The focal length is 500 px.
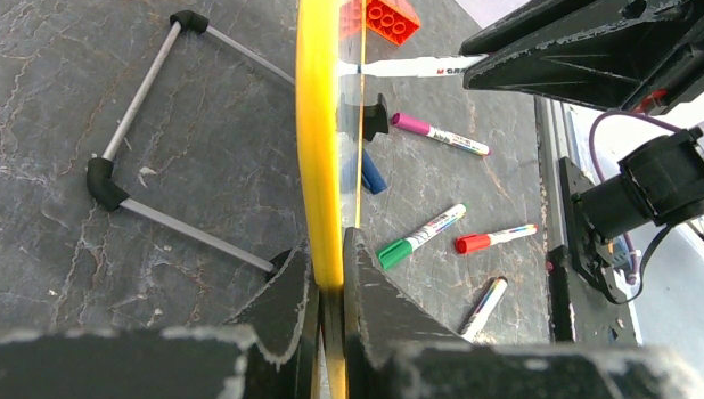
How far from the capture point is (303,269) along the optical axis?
10.9 cm

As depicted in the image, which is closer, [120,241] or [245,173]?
[120,241]

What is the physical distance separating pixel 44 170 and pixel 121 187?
0.03m

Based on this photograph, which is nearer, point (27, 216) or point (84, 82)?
point (27, 216)

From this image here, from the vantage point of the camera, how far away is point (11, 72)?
8.73 inches

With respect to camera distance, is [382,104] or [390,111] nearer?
[382,104]

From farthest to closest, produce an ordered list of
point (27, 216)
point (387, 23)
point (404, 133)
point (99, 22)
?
point (387, 23) → point (404, 133) → point (99, 22) → point (27, 216)

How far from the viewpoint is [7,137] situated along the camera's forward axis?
0.21 metres

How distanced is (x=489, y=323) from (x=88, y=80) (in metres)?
0.31

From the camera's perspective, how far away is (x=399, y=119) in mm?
417

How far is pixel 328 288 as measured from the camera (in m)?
0.10

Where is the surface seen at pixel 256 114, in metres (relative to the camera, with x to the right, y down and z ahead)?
(-0.062, -0.055, 0.317)

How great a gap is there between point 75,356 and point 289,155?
291 mm

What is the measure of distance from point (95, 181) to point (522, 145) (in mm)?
503

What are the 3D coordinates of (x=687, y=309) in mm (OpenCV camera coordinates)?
(475, 155, 711)

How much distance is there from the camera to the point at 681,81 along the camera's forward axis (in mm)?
226

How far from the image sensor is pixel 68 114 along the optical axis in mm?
231

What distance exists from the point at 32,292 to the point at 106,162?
0.07 metres

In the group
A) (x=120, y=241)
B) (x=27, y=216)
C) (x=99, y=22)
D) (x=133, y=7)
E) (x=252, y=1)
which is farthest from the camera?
(x=252, y=1)

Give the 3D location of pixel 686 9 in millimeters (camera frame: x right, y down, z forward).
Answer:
(133, -76, 195)

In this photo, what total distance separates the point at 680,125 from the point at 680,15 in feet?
2.44

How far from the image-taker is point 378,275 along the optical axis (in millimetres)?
108

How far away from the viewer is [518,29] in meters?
0.24
